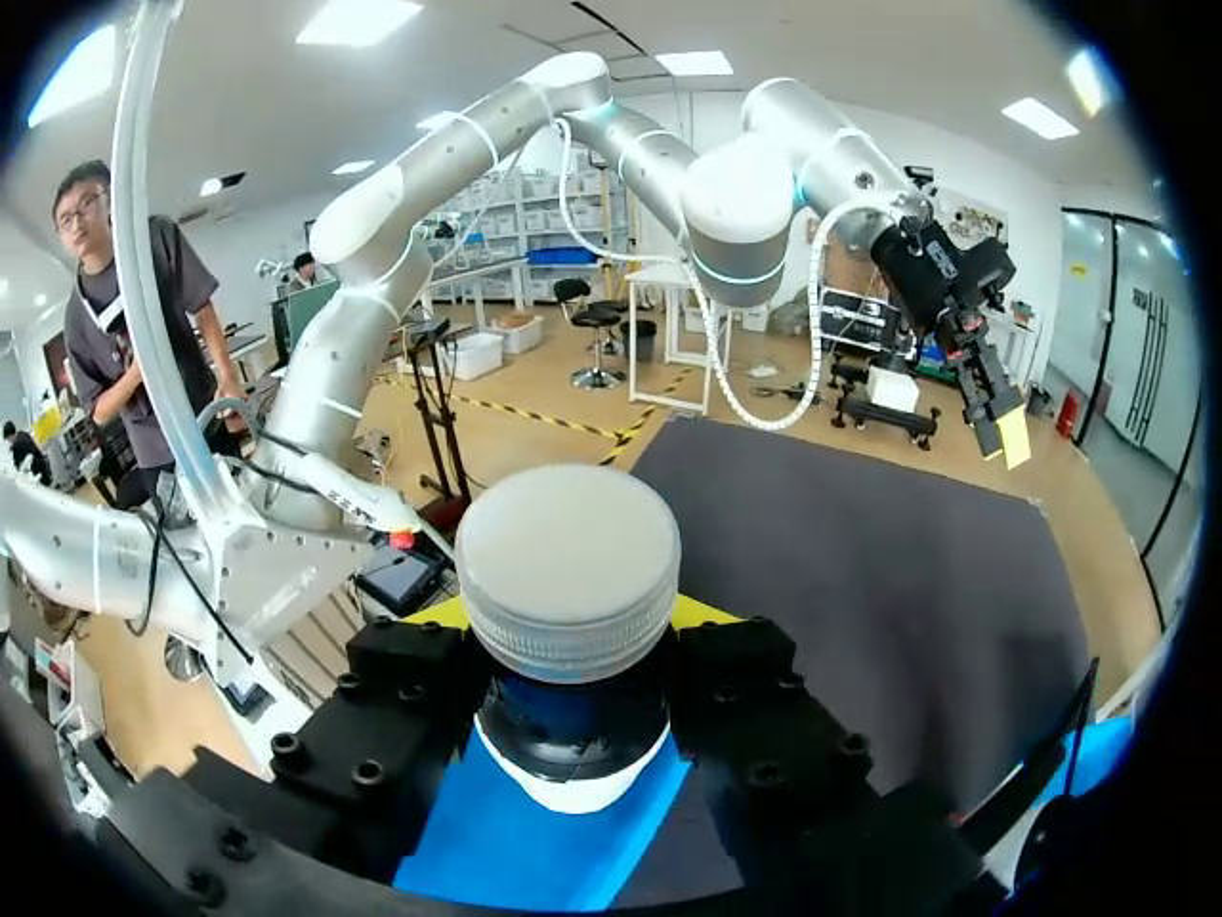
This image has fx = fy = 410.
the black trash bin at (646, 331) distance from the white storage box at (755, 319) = 1.46 meters
